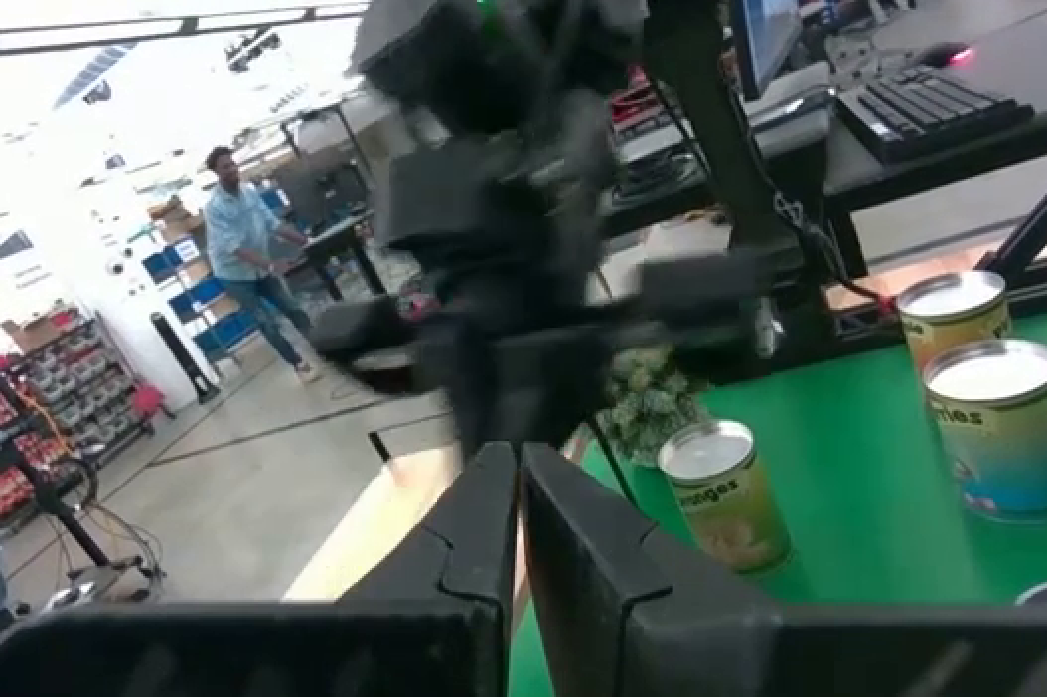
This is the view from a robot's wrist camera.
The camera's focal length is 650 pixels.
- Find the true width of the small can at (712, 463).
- 59 millimetres.
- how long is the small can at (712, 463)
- 111 millimetres.
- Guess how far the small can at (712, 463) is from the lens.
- 446 millimetres.
